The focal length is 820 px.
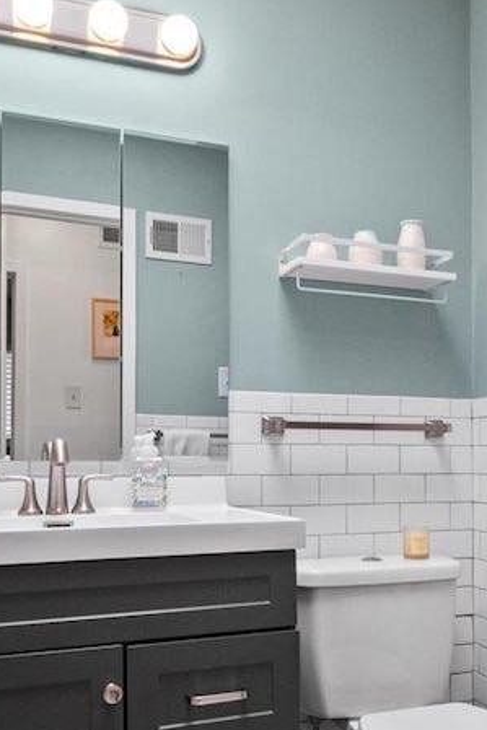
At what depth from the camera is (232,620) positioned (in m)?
1.46

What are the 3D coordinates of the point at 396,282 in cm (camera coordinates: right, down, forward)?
(42, -22, 221)

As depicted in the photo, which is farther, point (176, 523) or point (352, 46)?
point (352, 46)

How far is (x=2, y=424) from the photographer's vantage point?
1939mm

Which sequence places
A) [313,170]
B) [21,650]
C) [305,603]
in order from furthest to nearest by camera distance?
[313,170] → [305,603] → [21,650]

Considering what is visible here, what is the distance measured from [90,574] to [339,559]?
852 millimetres

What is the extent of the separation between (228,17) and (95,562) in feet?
4.89

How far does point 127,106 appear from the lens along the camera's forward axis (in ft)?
6.97

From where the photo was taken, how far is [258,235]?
7.18ft

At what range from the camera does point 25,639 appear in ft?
4.45

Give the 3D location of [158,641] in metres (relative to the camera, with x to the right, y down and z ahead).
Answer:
(-0.15, 0.48, 1.42)

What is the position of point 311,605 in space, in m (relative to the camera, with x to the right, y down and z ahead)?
(0.16, 0.56, 1.87)

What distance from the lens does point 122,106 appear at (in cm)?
212

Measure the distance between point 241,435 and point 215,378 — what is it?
0.16 meters

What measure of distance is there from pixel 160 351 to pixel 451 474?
90cm

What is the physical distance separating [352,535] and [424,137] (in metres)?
1.15

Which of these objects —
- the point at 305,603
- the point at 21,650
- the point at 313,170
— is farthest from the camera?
the point at 313,170

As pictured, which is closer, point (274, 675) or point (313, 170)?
point (274, 675)

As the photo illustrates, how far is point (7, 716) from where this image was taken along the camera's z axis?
52.7 inches

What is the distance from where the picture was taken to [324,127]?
227 centimetres

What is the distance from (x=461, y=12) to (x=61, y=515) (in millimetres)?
1833

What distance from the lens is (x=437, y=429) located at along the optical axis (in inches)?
87.8

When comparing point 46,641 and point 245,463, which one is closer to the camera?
point 46,641
